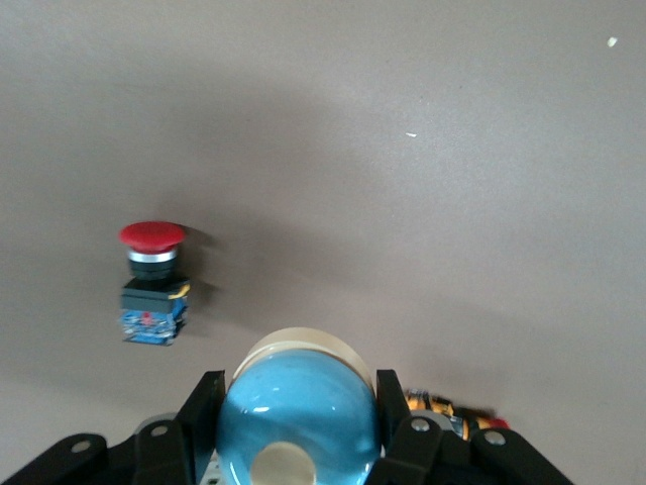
Which is nearer in depth, the surface at (138, 470) or the surface at (160, 142)?
surface at (138, 470)
Which of the blue bell at (297, 430) and the surface at (19, 334) is the camera farther from?
surface at (19, 334)
Estimate depth: the surface at (41, 85). (in millimetres) Leave out the unit.
246
